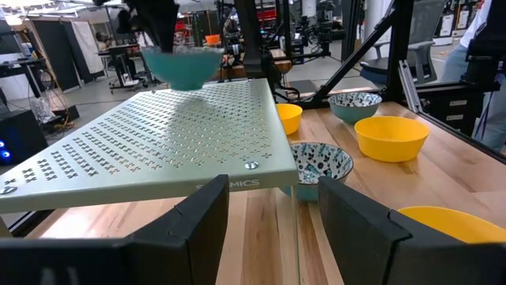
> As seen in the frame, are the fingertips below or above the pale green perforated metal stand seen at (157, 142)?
below
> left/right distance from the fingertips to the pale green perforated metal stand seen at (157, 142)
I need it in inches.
3.9 in left
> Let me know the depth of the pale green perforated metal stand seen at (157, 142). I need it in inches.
9.2 in
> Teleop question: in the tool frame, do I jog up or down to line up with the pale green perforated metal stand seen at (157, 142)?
down
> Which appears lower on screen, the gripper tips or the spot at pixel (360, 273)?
the spot at pixel (360, 273)
